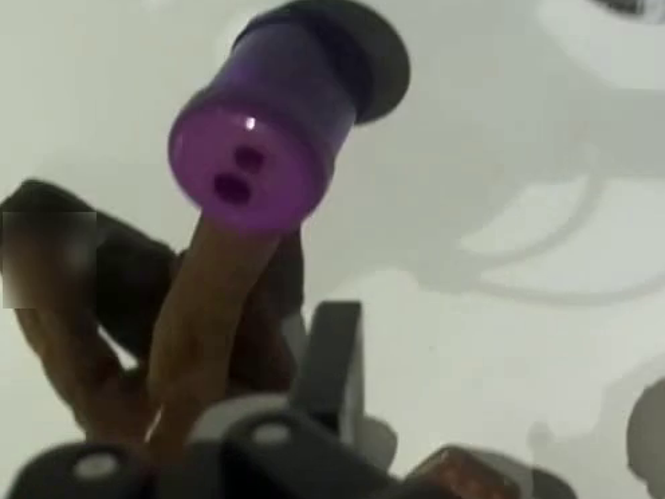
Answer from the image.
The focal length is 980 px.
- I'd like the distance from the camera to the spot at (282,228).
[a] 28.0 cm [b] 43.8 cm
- [a]
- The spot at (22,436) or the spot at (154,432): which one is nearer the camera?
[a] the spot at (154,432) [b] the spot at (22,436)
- [a]
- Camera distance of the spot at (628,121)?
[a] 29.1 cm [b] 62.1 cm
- [a]
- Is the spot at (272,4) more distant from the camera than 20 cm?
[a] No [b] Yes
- [b]
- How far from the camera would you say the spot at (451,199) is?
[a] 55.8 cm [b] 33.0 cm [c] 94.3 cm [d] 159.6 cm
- [b]
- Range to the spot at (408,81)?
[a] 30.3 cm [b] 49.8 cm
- [a]
